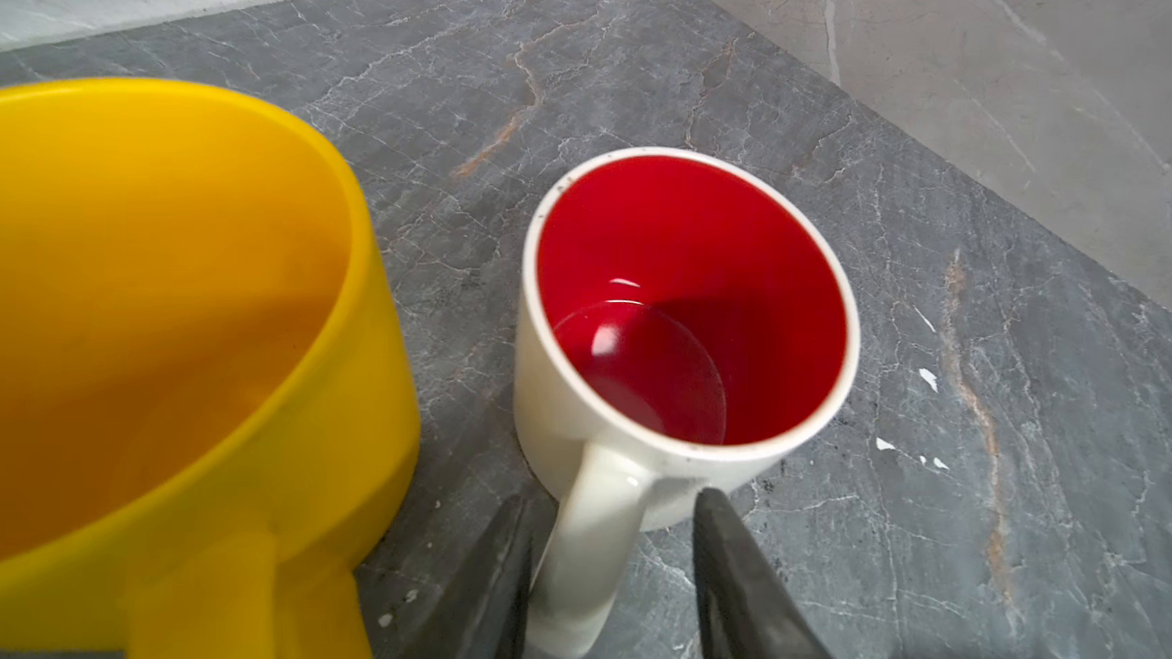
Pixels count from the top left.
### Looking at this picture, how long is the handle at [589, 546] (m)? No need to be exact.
0.04 m

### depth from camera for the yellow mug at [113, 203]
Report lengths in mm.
92 mm

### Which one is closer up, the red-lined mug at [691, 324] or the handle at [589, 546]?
the handle

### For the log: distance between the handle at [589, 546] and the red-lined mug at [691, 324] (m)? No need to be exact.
0.10 m

